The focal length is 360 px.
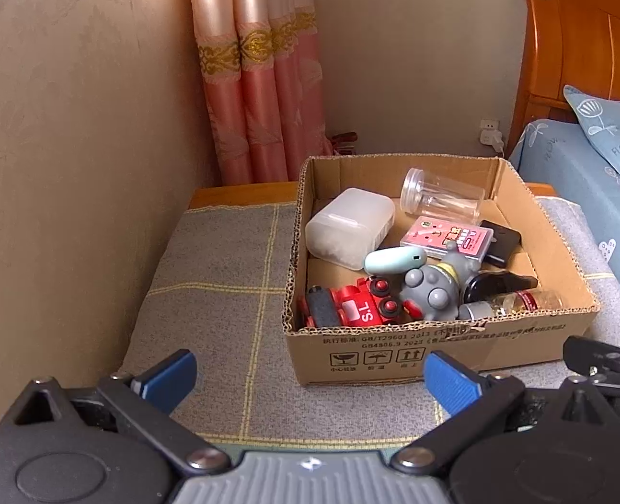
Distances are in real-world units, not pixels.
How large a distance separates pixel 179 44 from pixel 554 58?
1.092m

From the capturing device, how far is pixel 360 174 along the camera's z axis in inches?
16.54

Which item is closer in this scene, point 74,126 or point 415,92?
point 74,126

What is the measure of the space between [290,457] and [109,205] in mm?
356

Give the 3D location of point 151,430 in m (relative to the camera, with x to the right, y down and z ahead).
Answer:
(-0.035, 0.039, 0.066)

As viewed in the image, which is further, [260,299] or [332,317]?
[260,299]

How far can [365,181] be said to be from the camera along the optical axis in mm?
426

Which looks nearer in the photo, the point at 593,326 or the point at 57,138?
the point at 57,138

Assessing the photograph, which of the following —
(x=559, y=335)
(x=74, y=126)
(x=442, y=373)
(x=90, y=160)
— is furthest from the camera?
(x=90, y=160)

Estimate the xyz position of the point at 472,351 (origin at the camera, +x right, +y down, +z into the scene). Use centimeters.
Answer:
(12.2, 7.4, 24.1)

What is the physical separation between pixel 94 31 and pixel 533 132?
3.849 feet

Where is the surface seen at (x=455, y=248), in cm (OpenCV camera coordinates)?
(12.8, -0.4, 29.6)

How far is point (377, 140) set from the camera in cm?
128.1

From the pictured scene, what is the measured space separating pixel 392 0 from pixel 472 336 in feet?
3.712

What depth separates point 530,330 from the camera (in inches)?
8.84

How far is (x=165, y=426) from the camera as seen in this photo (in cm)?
6.8

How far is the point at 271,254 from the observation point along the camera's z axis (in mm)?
392

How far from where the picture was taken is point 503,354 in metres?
0.245

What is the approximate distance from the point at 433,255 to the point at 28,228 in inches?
13.59

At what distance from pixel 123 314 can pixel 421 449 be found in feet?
1.198

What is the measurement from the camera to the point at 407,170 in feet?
1.357

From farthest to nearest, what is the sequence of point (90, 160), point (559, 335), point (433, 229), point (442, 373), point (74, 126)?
point (433, 229) > point (90, 160) > point (74, 126) > point (559, 335) > point (442, 373)

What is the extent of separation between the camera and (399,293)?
0.294 meters
